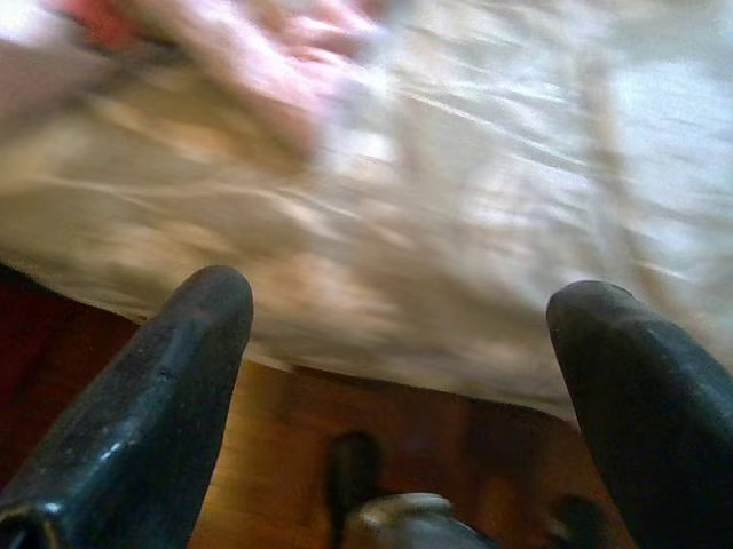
Query: Not the pixel distance, the real one: how far is the spot at (438, 144) from the spot at (203, 246)? Answer in mm. Number only.
Result: 163
Query: depth of the spot at (647, 246)
Answer in mm. Number only.
Result: 288
Query: From this vantage point, how far off is the spot at (203, 246)? Answer in mm. Number only.
Result: 294
Query: Distance between the spot at (578, 214) and the spot at (281, 198) please
Answer in mm. Number only.
Result: 187
